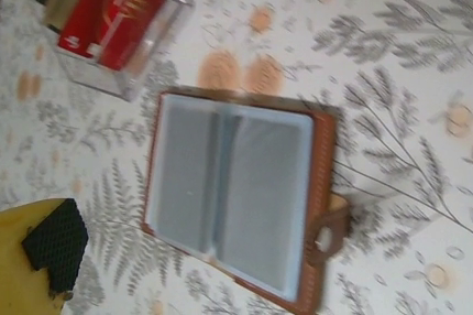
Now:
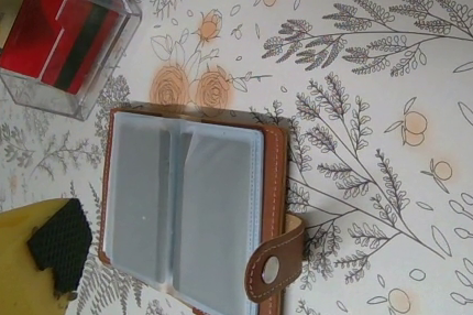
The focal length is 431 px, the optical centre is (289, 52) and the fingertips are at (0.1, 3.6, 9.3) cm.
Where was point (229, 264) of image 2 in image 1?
[274, 239]
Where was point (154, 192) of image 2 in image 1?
[201, 169]
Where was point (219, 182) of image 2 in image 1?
[268, 162]
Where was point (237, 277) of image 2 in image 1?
[281, 250]
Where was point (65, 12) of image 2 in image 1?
out of view
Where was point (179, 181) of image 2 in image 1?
[227, 160]
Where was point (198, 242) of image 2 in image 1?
[244, 217]
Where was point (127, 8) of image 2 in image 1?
out of view
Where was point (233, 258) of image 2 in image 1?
[278, 233]
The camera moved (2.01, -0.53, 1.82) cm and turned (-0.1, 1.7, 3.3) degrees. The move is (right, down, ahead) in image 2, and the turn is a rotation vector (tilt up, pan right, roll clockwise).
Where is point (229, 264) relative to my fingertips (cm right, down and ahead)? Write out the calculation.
Match in image 1: (274, 239)
Lens distortion: small
With the camera's turn undone = (274, 239) rotated by (0.1, -1.7, -3.3) degrees = (272, 239)
Parallax in x = 272 - 229 = 43 px
Pixels from centre = 272 - 289 = -17 px
Depth = (focal length × move right - pixels from centre × move ahead) / parallax = (431 × 2.01 - (-17) × 1.82) / 43 = (866.31 - (-30.94)) / 43 = 897.25 / 43 = 20.9 cm
Right of the camera = (x - centre x) × depth / focal length = (229 - 289) × 20.9 / 431 = -2.9 cm
Down from the camera = (y - centre y) × depth / focal length = (264 - 52) × 20.9 / 431 = 10.3 cm
Offset = (right, down, depth) - fingertips = (-2.9, 10.3, 20.9) - (0.1, 3.6, 9.3) = (-3.0, 6.7, 11.6) cm
Is that point where the fingertips would close? no
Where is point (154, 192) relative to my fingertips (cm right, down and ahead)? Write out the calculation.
Match in image 1: (201, 169)
Lens distortion: small
With the camera's turn undone = (201, 169) rotated by (0.1, -1.7, -3.3) degrees = (195, 174)
Parallax in x = 195 - 154 = 41 px
Pixels from centre = 195 - 289 = -94 px
Depth = (focal length × move right - pixels from centre × move ahead) / parallax = (431 × 2.01 - (-94) × 1.82) / 41 = (866.31 - (-171.08)) / 41 = 1037.39 / 41 = 25.3 cm
Right of the camera = (x - centre x) × depth / focal length = (154 - 289) × 25.3 / 431 = -7.9 cm
Down from the camera = (y - centre y) × depth / focal length = (192 - 52) × 25.3 / 431 = 8.2 cm
Offset = (right, down, depth) - fingertips = (-7.9, 8.2, 25.3) - (0.1, 3.6, 9.3) = (-8.0, 4.6, 16.0) cm
Is that point where the fingertips would close? no
